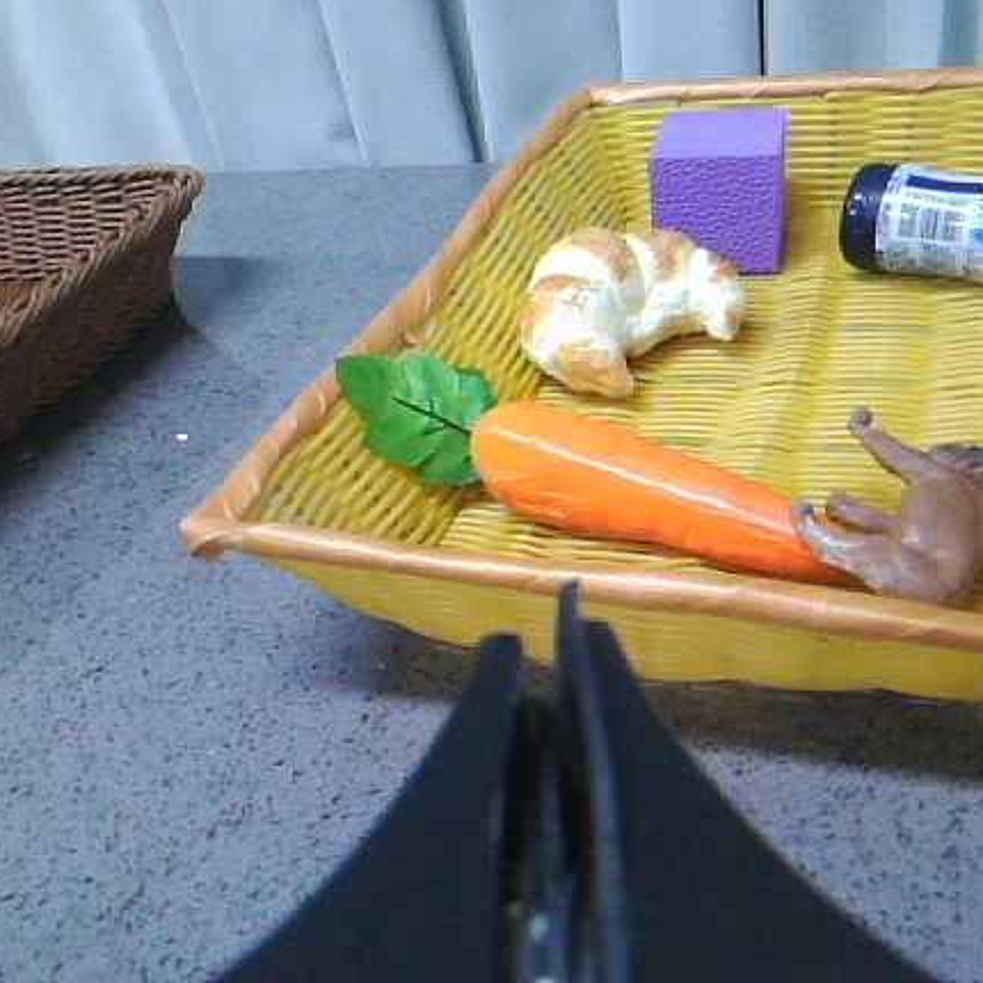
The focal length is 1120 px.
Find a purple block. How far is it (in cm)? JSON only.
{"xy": [714, 165], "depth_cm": 50.8}
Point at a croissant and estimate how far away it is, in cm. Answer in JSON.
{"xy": [613, 296], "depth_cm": 46.7}
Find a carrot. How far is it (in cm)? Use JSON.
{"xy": [572, 469], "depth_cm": 37.4}
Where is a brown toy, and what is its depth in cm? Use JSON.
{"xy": [979, 501], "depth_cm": 33.2}
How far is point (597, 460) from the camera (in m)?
0.37
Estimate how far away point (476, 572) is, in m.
0.29
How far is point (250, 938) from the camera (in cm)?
29.0
